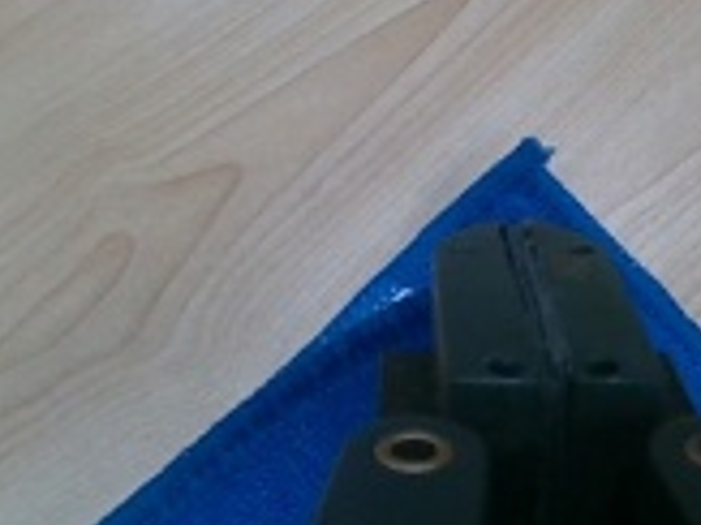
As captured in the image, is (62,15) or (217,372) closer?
(217,372)

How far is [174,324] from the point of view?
17.5 cm

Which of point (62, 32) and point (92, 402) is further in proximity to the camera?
point (62, 32)

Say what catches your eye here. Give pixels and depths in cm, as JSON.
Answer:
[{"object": "towel", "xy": [238, 509], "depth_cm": 15.7}]

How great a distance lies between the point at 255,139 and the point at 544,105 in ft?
0.20

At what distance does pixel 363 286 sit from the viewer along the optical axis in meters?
0.18

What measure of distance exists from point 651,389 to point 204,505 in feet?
0.31

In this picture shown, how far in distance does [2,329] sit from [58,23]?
6.8cm

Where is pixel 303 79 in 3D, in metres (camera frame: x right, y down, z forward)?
(-0.010, -0.038, 0.197)

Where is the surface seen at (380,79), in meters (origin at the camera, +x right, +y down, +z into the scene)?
(0.007, -0.039, 0.198)

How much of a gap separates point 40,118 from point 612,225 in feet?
0.38

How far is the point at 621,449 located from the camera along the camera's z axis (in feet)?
0.27

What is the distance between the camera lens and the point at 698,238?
18.6 centimetres

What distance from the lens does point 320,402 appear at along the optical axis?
166 mm

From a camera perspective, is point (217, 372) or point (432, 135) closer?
point (217, 372)

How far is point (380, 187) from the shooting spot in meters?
0.19

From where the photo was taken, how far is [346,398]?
6.53 inches

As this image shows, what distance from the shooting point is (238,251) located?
0.594 ft
